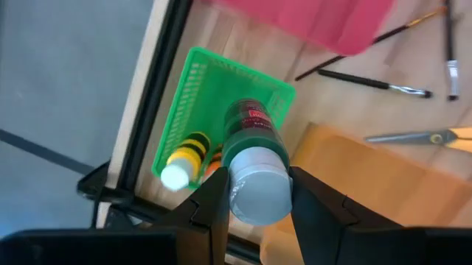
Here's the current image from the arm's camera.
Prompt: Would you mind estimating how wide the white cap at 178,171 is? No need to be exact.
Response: ~32 millimeters.

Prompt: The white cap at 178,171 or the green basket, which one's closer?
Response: The white cap.

